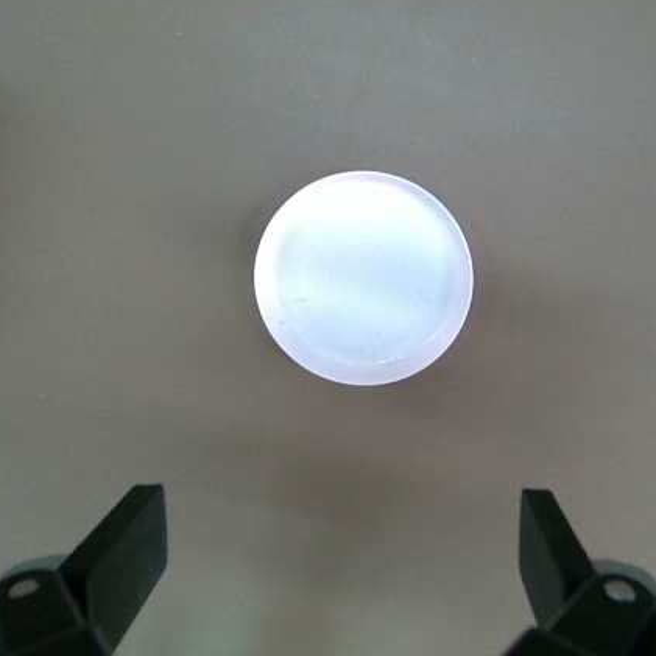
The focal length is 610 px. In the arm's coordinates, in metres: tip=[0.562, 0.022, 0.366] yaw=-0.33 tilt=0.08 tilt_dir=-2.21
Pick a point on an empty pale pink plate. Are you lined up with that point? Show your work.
Empty pale pink plate: at (365, 276)
Spot straight below the gripper: (381, 274)
Error right in the picture ≈ -0.014 m
Error up in the picture ≈ -0.003 m
Picture right, in the arm's axes = (cos(yaw), sin(yaw)) = (cos(-0.33), sin(-0.33)) = (0.946, -0.324)
Picture up, in the arm's axes = (-sin(yaw), cos(yaw)) = (0.324, 0.946)
Move = error right · picture right + error up · picture up = -0.014 · (0.946, -0.324) + (-0.003) · (0.324, 0.946) = (-0.014, 0.002) m
New position = tip + move = (0.562, 0.022) + (-0.014, 0.002) = (0.548, 0.024) m
Distance to move = √((-0.014)² + 0.002²) = 0.014 m
Lined up (within 0.02 m)? 0.014 < 0.02, so yes
